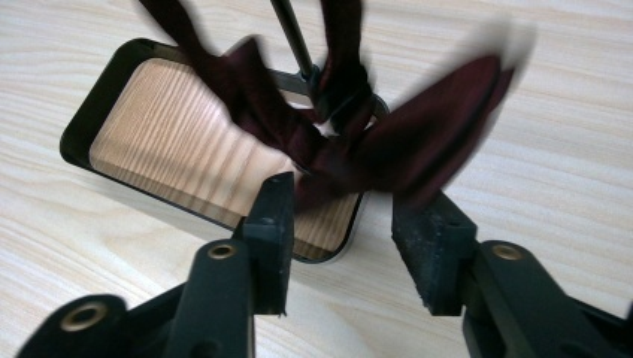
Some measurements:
- Is the spot at (221, 260) further away from the camera than the spot at (50, 100)?
- no
- depth check: the spot at (139, 103) beyond the spot at (539, 143)?
- yes
- From the camera's point of view, is the spot at (474, 336) or the spot at (212, 179) farther away?
- the spot at (212, 179)
- Report the depth value at the spot at (227, 134). Use centimetres. A rough figure will do.
- 22 centimetres
- Can you estimate how far the spot at (539, 143) is from the spot at (474, 336), in centimetres? A rough figure will do.
- 16 centimetres
- how far apart the spot at (50, 100) and the spot at (227, 134)
Use centimetres. A rough figure will do.
- 18 centimetres
